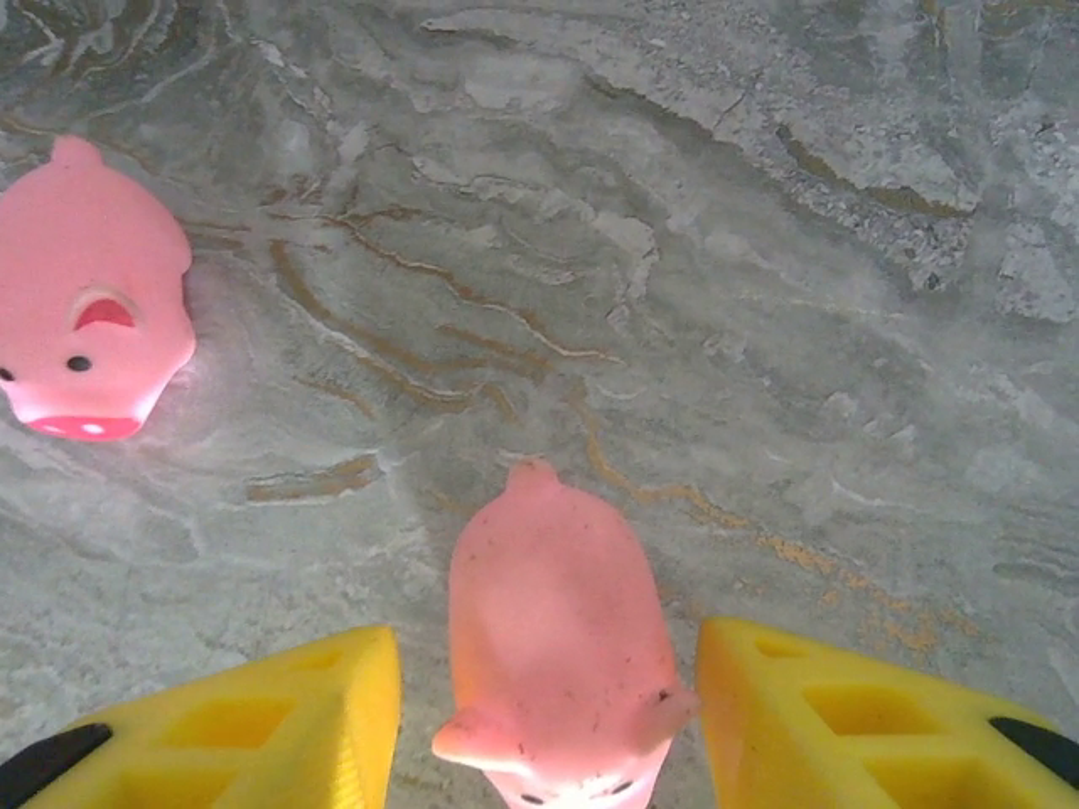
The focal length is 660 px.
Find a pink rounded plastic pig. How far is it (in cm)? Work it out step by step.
Position in the image: (95, 257)
Endpoints: (97, 152), (97, 440)
Span in the image = 440 − 152 = 288 px
Physical span ≈ 5.0 cm
Distance from the camera = focal length × physical span ÷ span in the image = 660 × 5.0 ÷ 288 = 11.5 cm
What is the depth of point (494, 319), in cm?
12.4
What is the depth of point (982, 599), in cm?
10.5
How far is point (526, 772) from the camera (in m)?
0.079
